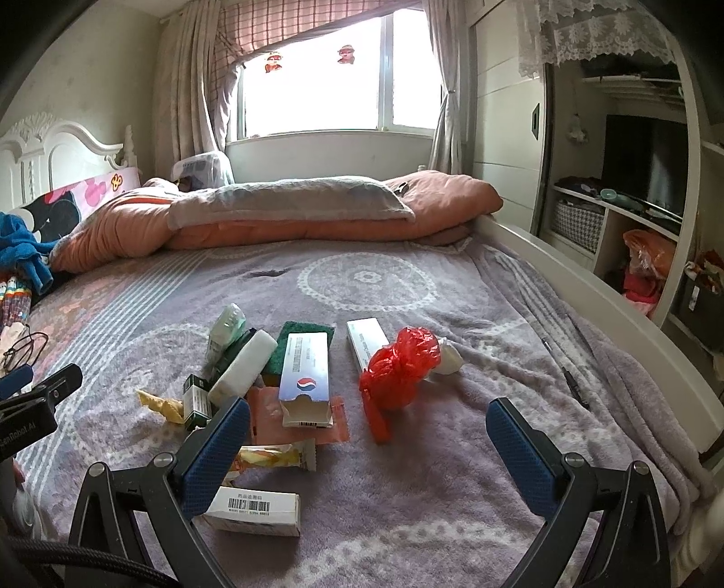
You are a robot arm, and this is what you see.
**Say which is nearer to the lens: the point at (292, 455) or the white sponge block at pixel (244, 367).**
Looks like the point at (292, 455).

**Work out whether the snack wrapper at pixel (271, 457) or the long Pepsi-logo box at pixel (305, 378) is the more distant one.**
The long Pepsi-logo box, I'd say.

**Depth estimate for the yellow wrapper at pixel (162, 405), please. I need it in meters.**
That's 0.234 meters.

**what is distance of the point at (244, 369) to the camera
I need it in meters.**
I'd say 0.255 meters.

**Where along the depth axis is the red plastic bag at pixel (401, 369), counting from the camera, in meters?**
Around 0.256 meters.

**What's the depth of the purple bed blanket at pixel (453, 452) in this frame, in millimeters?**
It's about 225 millimeters away.

